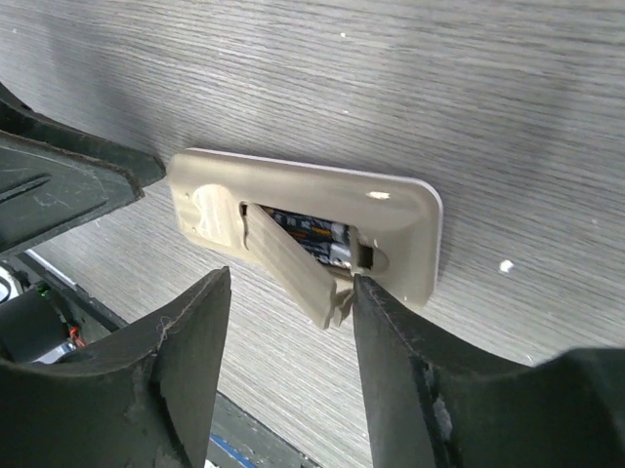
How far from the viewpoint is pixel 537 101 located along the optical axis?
4.72 inches

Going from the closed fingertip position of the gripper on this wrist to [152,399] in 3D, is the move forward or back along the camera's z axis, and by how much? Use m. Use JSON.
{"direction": "back", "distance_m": 0.079}

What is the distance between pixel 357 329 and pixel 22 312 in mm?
370

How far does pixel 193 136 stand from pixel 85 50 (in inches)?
3.49

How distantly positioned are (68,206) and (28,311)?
0.260 meters

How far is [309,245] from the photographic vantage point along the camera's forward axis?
17.0 centimetres

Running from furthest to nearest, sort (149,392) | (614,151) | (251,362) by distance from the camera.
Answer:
(251,362) → (614,151) → (149,392)

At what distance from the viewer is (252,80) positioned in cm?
17.2

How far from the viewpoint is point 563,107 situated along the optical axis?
117 millimetres

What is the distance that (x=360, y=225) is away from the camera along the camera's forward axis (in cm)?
15.4

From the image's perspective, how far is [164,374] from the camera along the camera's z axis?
76mm

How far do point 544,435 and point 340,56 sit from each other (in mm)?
134

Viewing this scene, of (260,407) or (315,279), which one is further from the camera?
(260,407)

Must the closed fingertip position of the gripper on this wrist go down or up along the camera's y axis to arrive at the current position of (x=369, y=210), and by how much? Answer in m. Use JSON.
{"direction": "up", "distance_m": 0.026}

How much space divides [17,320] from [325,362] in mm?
308

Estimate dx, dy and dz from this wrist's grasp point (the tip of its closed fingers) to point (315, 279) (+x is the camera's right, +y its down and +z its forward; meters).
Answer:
(0.009, -0.001, 0.006)

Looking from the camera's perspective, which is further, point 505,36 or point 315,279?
point 315,279

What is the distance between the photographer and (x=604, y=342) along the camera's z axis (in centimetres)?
13.7

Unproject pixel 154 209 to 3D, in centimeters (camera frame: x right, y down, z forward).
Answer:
(-9.7, -1.5, 25.5)

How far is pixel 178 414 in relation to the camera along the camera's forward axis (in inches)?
3.35

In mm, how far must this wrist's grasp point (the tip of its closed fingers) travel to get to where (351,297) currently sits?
27

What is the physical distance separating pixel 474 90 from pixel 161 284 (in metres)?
0.236

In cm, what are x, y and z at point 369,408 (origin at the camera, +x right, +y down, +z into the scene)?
(1.6, 4.8, 11.7)

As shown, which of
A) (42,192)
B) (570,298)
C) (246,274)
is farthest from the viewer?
(246,274)

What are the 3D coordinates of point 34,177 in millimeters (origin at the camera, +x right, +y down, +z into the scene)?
(-118, -24, 175)

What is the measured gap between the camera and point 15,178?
0.570 ft

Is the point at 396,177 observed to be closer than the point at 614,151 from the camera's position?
No
